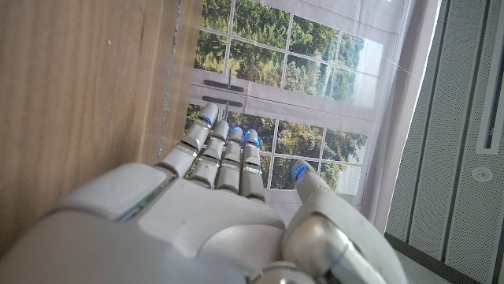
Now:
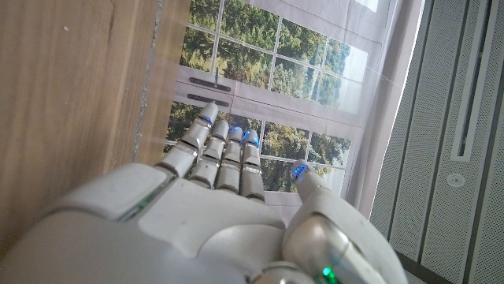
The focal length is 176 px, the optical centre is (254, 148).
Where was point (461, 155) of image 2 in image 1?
[487, 147]
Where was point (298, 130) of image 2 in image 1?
[312, 128]
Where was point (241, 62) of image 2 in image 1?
[253, 62]
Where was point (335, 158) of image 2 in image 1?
[350, 154]
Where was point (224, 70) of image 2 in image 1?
[236, 71]
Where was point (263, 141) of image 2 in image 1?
[277, 140]
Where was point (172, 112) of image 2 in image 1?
[188, 114]
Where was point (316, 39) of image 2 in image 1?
[328, 34]
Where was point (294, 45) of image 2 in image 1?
[306, 41]
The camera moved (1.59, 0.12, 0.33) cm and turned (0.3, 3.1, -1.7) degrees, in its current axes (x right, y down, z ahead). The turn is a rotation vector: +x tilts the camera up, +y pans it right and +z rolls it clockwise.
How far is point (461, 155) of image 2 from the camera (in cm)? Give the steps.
Same point in image 1: (487, 147)
Lens distortion: small
Corrected for the turn = (487, 147) rotated by (-0.3, -3.1, 1.7) degrees = (462, 154)
Disparity in x = 462 − 461 = 1 px, too small to triangulate
Estimated depth ≈ 101.2 cm
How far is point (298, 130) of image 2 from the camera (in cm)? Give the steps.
Same point in image 1: (312, 128)
Lens distortion: small
Corrected for the turn = (312, 128) rotated by (-0.3, -3.1, 1.7) degrees = (302, 131)
Disparity in x = 302 − 298 = 4 px, too small to triangulate
Estimated depth ≈ 65.8 cm
